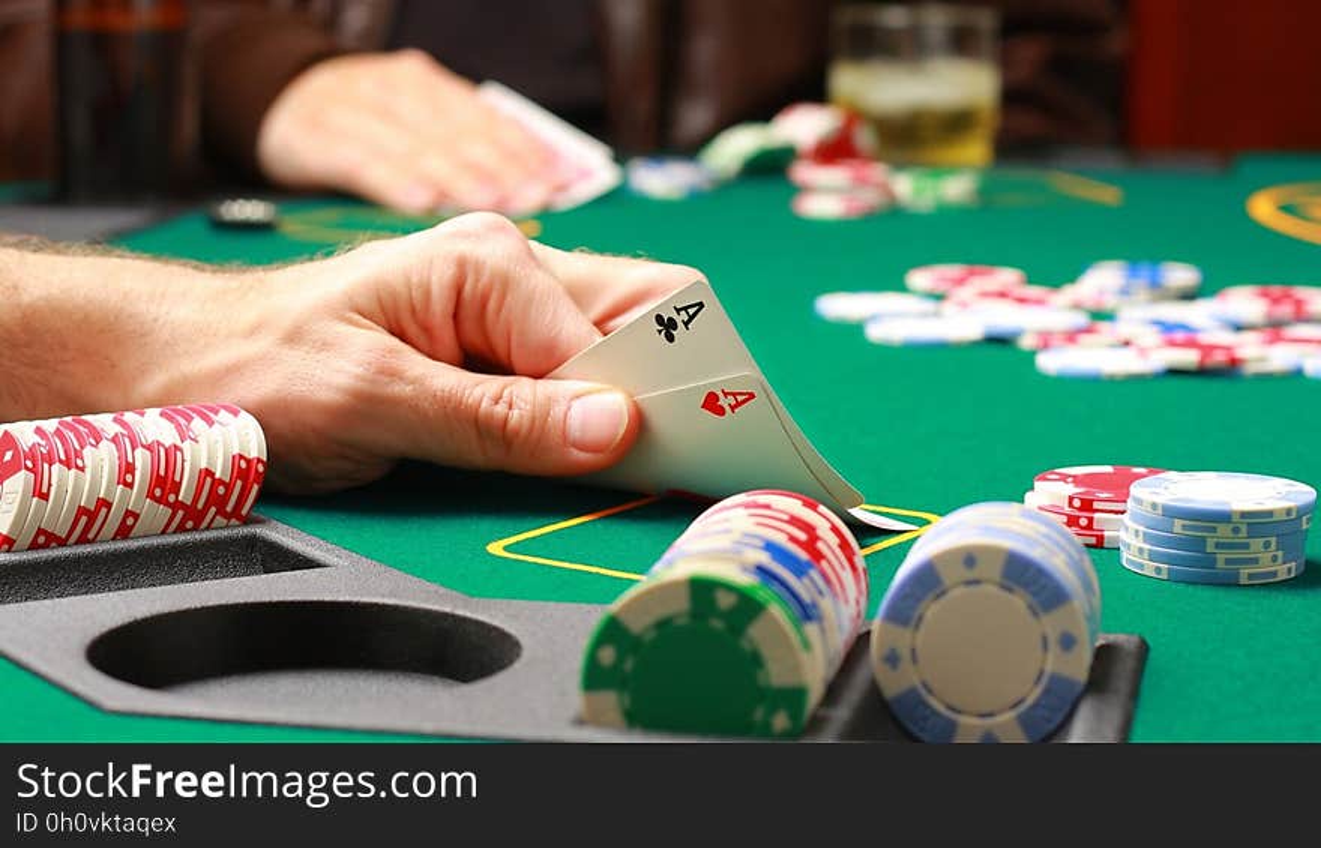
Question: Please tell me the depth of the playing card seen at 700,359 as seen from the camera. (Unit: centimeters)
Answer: Looks like 70.8 cm.

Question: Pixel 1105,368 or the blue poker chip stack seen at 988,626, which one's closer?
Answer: The blue poker chip stack seen at 988,626 is nearer the lens.

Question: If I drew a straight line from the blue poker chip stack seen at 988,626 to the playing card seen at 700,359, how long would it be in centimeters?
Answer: 17.3 cm or so.

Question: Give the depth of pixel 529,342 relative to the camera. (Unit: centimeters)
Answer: Somewhere near 73.2 cm.

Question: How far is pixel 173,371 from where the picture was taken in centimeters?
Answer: Looks like 74.7 cm.

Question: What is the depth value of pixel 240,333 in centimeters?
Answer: About 74.1 cm.

